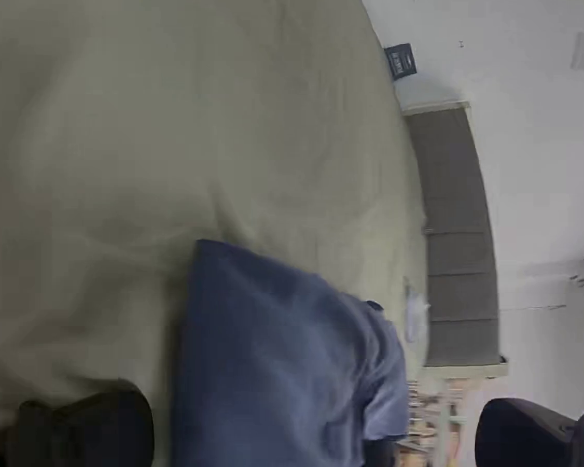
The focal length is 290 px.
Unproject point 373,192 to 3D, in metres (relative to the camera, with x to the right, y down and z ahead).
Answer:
(0.119, -0.063, 0.424)

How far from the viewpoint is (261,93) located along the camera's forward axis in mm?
177

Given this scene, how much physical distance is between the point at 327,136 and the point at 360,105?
190 millimetres

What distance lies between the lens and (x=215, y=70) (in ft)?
0.450

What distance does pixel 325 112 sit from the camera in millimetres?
281

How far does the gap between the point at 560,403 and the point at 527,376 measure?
2.583 ft

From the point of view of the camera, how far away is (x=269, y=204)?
0.580ft

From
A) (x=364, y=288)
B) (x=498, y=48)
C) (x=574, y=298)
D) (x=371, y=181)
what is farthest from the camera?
(x=574, y=298)

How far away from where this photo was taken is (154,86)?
103mm

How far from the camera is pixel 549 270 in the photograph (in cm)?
335.7

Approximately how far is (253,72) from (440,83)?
1.322 meters

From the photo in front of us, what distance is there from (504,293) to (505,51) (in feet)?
13.809

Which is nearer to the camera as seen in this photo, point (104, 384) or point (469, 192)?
point (104, 384)

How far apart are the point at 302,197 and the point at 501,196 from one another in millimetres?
2389

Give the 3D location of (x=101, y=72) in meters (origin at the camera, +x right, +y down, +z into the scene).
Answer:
(-0.068, -0.058, 0.081)

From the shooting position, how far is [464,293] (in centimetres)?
88.7

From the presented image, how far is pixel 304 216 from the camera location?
0.714 ft

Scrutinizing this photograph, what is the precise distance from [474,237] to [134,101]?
1105 mm

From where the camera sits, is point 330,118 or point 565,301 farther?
point 565,301

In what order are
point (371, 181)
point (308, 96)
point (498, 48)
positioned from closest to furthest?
point (308, 96) → point (371, 181) → point (498, 48)

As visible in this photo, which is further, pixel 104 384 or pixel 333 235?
pixel 333 235

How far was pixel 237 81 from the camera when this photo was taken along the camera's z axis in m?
0.154

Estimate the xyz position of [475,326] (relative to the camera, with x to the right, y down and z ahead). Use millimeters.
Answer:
(624, 310, 836)
